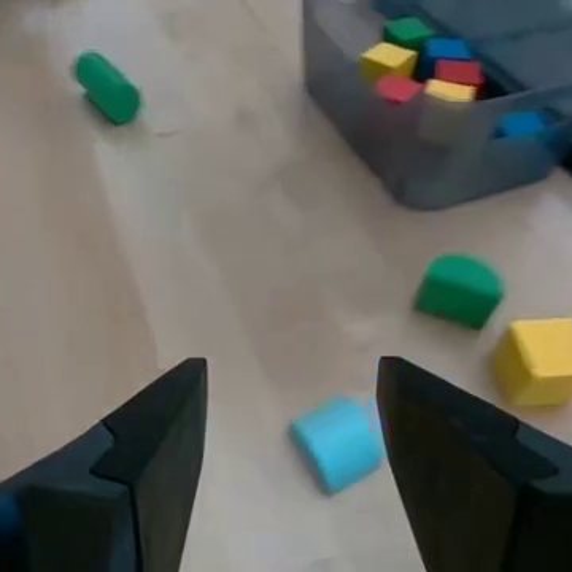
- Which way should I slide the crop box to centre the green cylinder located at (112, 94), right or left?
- Left
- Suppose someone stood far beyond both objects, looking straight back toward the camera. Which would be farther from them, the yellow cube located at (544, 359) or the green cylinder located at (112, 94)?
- The yellow cube
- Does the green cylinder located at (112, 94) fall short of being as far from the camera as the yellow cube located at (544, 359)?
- No
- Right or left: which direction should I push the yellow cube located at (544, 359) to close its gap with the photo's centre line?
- Left
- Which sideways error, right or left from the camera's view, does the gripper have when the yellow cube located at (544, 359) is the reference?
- Left
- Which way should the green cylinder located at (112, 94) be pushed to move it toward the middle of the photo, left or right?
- Right
